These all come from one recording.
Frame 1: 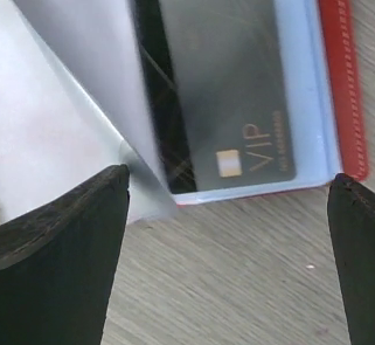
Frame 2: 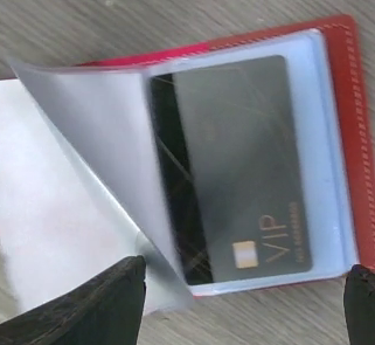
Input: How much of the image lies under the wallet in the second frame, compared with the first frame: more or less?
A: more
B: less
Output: B
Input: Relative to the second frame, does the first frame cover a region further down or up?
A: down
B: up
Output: A
